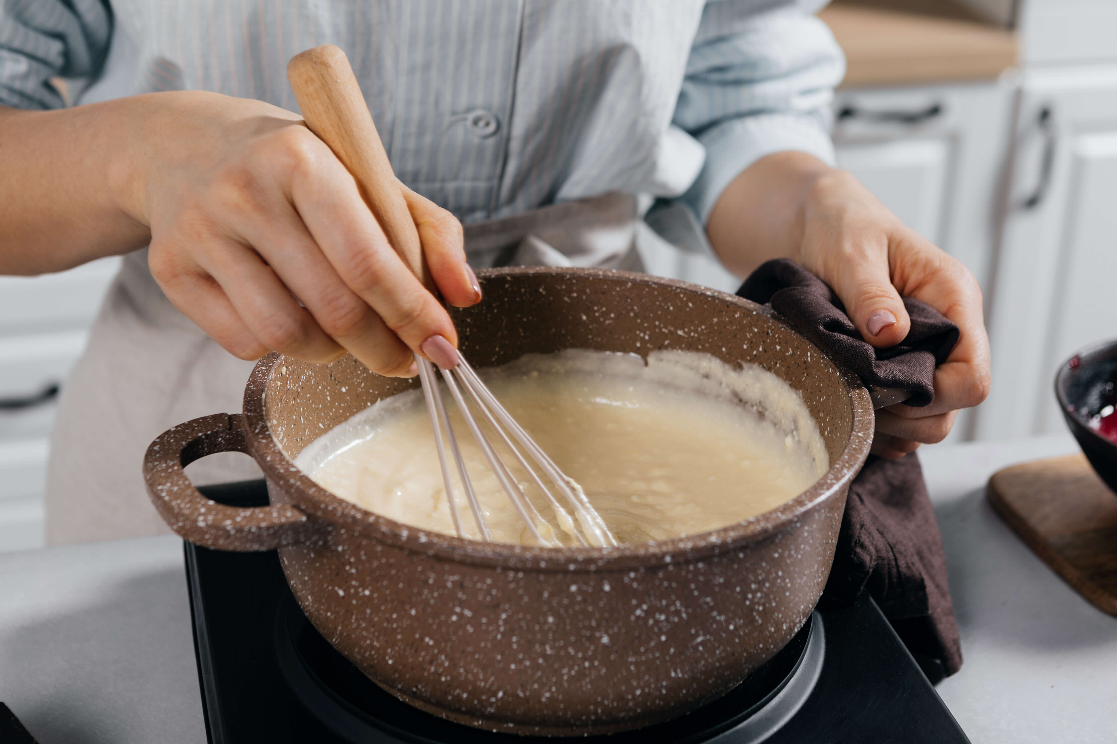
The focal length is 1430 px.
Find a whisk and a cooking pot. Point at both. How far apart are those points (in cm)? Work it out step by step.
Whisk: at (398, 225), depth ~ 57.6 cm
Cooking pot: at (535, 597), depth ~ 49.6 cm
Difference across the image ~ 14.9 cm
Depth difference = 57.6 - 49.6 = 8.0 cm
Total distance = sqrt(difference across the image**2 + depth difference**2) = sqrt(14.9**2 + 8.0**2) = 16.9 cm
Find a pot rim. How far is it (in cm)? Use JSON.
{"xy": [565, 557], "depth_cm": 48.7}
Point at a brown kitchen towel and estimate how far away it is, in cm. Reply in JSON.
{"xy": [881, 486], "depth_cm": 68.9}
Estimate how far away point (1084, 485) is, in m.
0.766
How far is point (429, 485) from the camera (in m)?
0.685
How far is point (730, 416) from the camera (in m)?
0.733
